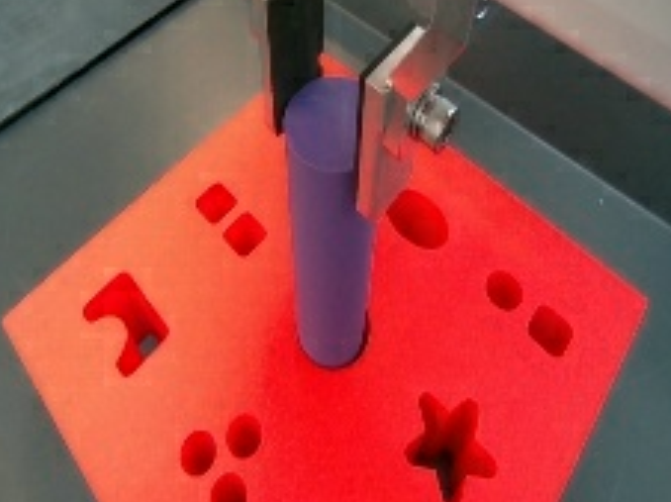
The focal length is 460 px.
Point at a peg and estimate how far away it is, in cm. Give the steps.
Position in the image: (325, 251)
Edge pixels: (293, 225), (370, 219)
Size in the image = √((370 - 293)² + (225 - 219)²) = 77 px
True size ≈ 2.6 cm
Depth = focal length × true size / size in the image = 460 × 2.6 / 77 = 15.5 cm
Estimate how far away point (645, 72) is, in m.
0.062
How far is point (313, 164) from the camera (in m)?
0.136
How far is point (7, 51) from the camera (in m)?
0.369
